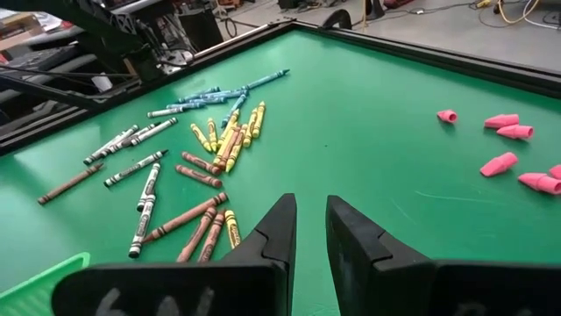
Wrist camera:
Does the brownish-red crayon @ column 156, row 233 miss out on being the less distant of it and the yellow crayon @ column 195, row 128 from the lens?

no

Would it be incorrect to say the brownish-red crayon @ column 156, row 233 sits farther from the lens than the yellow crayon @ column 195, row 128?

yes

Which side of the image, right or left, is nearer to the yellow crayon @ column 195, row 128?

left

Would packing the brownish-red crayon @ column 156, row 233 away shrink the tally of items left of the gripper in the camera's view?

yes

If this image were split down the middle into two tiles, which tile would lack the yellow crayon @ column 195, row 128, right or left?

right

